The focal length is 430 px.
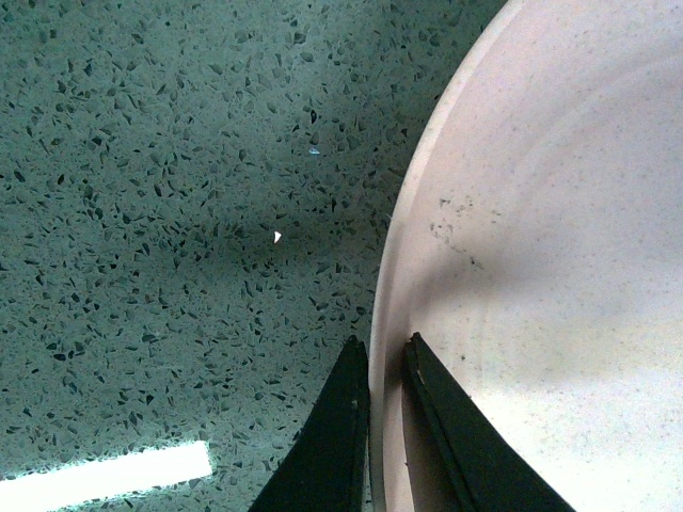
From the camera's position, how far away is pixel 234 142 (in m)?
0.107

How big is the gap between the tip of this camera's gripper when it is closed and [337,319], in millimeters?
16

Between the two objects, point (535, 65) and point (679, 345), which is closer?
point (535, 65)

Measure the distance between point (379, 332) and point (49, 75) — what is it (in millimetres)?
99

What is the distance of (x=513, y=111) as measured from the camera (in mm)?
98

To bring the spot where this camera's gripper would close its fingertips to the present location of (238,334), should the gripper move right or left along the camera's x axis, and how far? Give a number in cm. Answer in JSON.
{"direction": "left", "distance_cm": 3.6}

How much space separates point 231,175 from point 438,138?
0.171 ft

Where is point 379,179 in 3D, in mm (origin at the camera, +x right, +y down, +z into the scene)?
(10, -21, 111)

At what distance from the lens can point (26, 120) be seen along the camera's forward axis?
10.2cm

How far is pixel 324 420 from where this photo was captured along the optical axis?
7.1cm

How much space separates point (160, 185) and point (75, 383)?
0.183ft

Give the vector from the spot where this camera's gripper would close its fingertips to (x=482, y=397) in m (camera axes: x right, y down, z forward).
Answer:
(0.029, 0.014, 0.010)

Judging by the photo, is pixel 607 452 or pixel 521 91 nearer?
pixel 521 91

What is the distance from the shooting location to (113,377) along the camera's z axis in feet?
0.359

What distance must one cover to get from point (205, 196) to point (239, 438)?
0.212 ft

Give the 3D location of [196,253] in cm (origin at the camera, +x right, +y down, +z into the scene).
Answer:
(-3.7, -0.2, 10.8)

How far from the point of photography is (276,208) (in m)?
0.109

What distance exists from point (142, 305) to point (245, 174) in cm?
4.3

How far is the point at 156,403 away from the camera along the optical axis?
0.364 feet

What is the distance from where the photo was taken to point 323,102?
0.108 meters

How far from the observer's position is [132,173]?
0.105 m

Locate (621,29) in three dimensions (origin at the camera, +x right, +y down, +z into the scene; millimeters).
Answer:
(65, -54, 97)

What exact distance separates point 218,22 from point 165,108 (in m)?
0.025

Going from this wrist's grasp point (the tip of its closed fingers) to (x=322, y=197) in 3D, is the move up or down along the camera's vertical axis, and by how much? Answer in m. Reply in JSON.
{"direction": "up", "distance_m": 0.038}
